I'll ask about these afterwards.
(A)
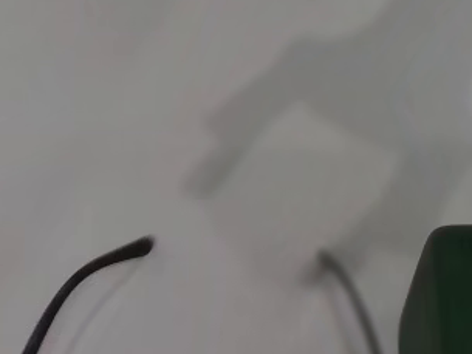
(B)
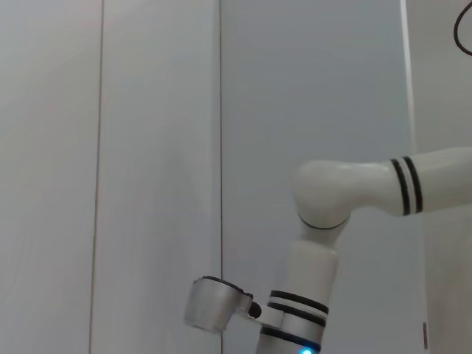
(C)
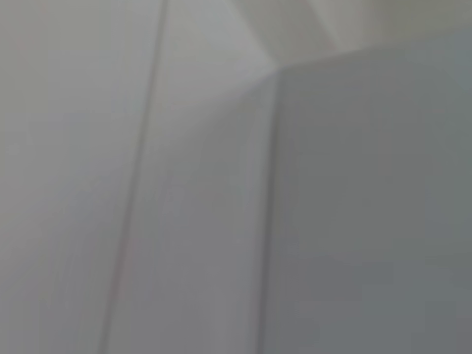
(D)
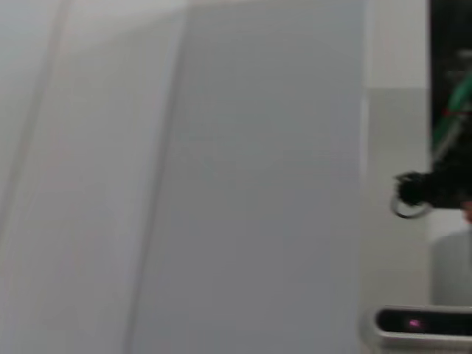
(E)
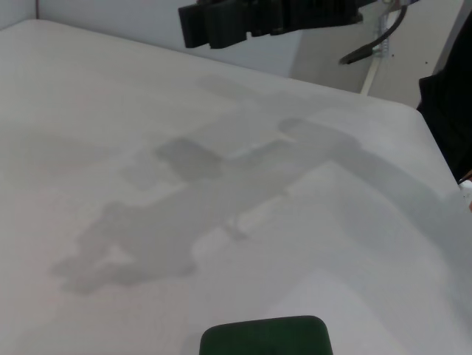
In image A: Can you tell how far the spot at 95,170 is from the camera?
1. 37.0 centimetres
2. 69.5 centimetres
1.
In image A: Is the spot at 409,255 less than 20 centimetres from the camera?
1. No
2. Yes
1.
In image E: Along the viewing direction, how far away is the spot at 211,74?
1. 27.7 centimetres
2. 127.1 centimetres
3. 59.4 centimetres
3.
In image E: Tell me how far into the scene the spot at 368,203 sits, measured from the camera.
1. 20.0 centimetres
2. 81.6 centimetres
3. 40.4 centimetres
3.
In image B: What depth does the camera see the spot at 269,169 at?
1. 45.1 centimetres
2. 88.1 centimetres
2.
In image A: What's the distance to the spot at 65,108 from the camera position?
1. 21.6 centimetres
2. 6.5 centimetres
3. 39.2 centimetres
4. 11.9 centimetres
3.
